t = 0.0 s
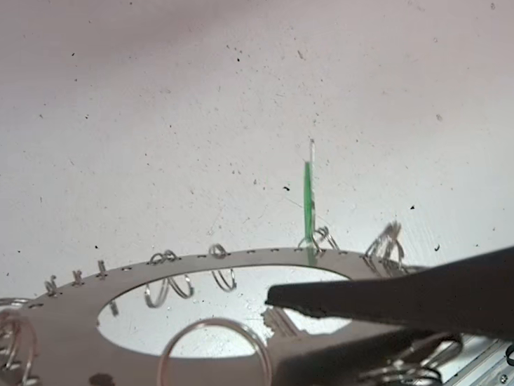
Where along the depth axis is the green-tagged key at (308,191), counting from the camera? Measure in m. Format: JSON {"result_m": 0.427}
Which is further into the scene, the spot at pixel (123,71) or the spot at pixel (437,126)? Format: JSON {"result": "spot at pixel (437,126)"}
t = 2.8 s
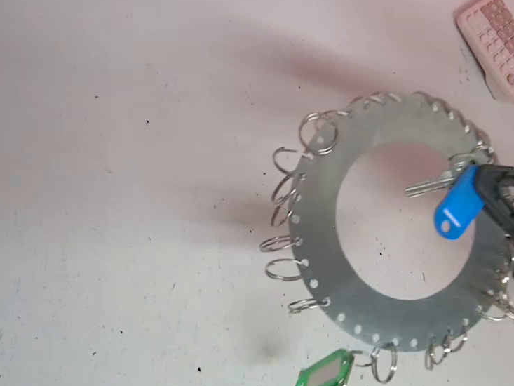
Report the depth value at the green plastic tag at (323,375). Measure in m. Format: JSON {"result_m": 0.313}
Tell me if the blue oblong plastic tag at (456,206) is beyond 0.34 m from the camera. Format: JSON {"result": false}
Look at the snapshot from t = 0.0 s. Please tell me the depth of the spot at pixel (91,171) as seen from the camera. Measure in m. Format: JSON {"result_m": 0.390}
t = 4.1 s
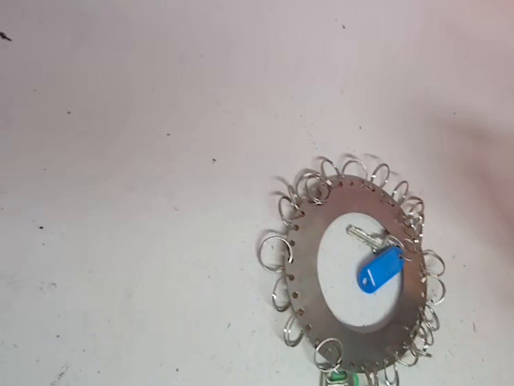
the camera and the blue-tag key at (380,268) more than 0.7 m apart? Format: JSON {"result": false}
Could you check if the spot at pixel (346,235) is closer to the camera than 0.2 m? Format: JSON {"result": false}
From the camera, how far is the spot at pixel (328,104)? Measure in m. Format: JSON {"result_m": 0.383}
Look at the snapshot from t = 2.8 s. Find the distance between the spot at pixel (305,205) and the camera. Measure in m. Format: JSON {"result_m": 0.262}
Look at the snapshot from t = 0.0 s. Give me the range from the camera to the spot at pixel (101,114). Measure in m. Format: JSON {"result_m": 0.391}
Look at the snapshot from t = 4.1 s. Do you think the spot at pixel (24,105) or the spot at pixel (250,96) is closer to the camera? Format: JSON {"result": "spot at pixel (24,105)"}
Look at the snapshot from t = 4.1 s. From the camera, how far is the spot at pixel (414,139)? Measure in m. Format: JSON {"result_m": 0.420}
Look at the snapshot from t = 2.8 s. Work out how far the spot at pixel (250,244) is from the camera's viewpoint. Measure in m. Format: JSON {"result_m": 0.341}
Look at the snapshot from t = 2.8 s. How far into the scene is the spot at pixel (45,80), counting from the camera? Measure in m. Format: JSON {"result_m": 0.303}
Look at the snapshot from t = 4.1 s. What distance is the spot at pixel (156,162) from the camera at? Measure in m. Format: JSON {"result_m": 0.309}
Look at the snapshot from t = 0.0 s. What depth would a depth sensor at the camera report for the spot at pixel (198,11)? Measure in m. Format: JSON {"result_m": 0.404}
